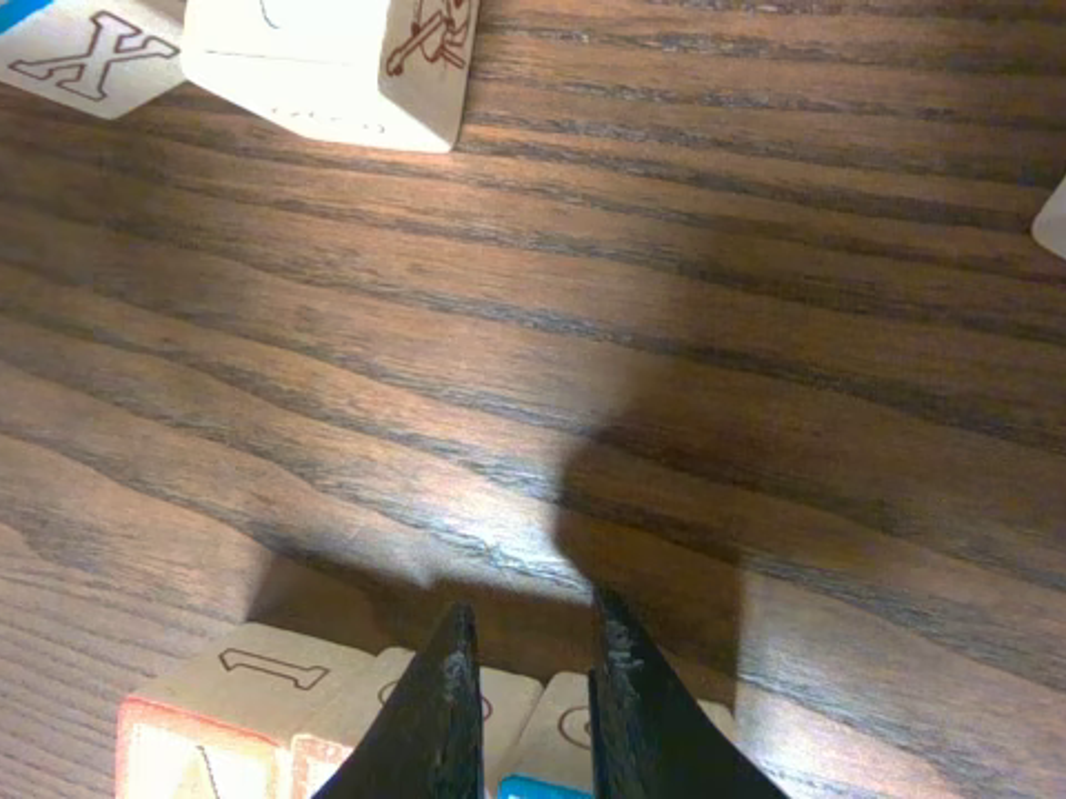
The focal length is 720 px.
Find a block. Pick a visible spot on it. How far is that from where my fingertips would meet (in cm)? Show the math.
Where the fingertips would meet: pixel (510, 660), depth ≈ 9.5 cm
Block: pixel (345, 67), depth ≈ 9.0 cm
Ahead = object depth - fingertip depth = 9.0 - 9.5 = -0.5 cm
Right of the fingertips ≈ -2.1 cm
Down from the fingertips ≈ -7.6 cm
Straight-line distance = √(ahead² + right² + down²) = √((-0.5)² + (-2.1)² + (-7.6)²) = 7.9 cm
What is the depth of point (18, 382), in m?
0.15
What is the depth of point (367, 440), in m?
0.13
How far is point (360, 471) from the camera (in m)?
0.13
